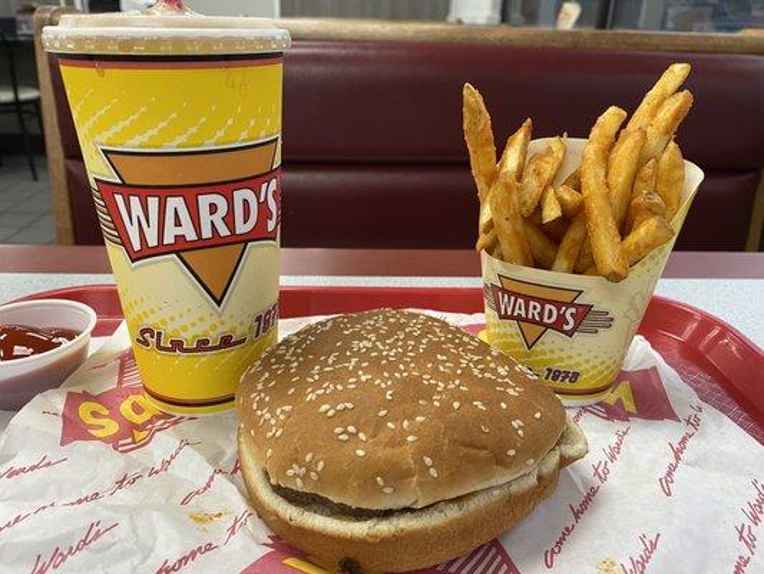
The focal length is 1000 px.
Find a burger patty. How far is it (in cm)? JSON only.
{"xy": [331, 505], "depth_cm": 36.3}
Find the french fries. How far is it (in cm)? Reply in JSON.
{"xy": [589, 193], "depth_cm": 42.1}
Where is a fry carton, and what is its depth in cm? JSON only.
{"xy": [572, 307], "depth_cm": 43.6}
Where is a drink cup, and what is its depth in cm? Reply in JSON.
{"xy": [184, 187], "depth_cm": 38.0}
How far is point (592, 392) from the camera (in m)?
0.46
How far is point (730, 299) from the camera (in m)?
0.56
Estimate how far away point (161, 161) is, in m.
0.38
